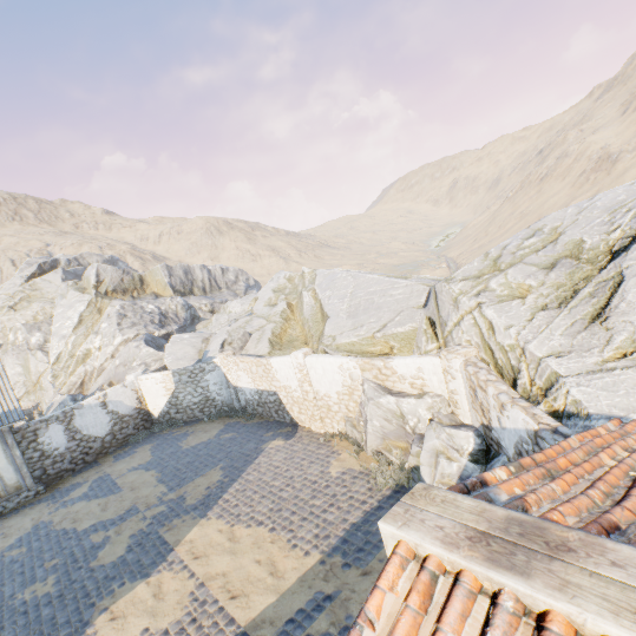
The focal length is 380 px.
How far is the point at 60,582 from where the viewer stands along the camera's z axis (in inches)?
375

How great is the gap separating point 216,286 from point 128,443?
1082 inches

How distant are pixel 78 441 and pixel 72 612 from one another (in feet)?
36.4

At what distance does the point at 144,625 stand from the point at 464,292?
448 inches

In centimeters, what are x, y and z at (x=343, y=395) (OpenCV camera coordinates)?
(89, 273, 1293)

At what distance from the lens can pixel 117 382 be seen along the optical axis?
2622 centimetres

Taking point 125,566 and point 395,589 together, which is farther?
point 125,566

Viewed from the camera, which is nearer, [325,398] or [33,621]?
[33,621]

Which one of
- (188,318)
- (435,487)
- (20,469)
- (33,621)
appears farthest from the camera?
(188,318)

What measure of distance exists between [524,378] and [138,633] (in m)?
9.64

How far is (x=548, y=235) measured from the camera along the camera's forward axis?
38.9 feet

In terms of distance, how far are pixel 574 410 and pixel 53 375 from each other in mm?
40326

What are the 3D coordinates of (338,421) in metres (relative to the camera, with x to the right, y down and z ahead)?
(0.72, 3.83, 13.58)

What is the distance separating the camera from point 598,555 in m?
1.62

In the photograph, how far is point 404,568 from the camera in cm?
195

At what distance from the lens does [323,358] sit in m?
13.2

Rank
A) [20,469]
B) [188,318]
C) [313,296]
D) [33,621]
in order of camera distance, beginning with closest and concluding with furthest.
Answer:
[33,621] → [20,469] → [313,296] → [188,318]

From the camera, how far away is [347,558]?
7.81 metres

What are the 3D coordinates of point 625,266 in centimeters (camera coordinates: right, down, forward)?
(661, -108, 834)

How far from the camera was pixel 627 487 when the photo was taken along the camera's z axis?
2.63 m

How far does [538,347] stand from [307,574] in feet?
22.5

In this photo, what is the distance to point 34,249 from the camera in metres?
76.0
